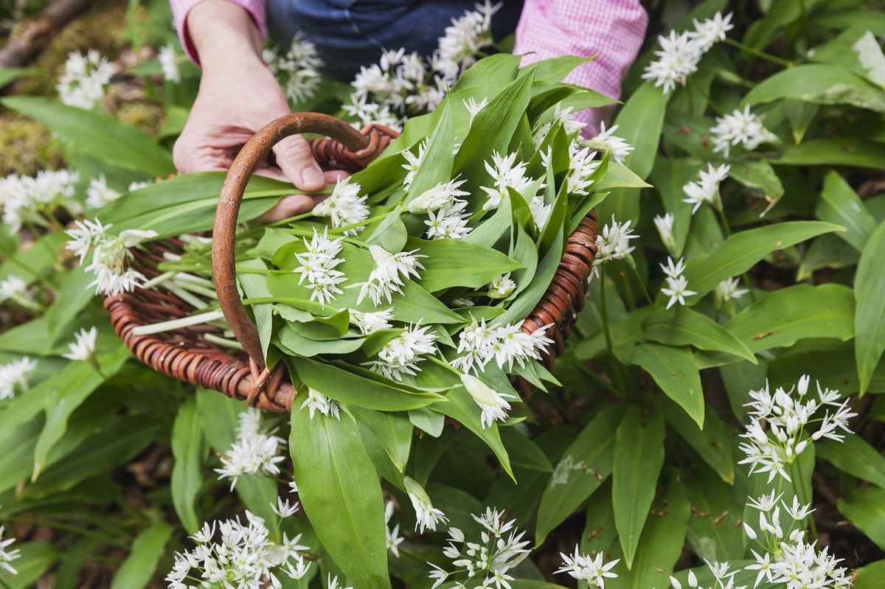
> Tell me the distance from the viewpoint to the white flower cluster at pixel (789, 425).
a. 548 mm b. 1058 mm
a
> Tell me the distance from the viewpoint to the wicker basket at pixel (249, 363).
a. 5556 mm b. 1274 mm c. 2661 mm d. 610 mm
d
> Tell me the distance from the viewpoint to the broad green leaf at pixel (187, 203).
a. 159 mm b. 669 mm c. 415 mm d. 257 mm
b
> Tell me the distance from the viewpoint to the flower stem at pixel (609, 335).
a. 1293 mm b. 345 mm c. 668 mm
c
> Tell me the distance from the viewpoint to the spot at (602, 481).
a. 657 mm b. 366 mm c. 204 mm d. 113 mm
a
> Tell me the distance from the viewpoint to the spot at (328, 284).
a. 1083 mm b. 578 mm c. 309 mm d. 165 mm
b
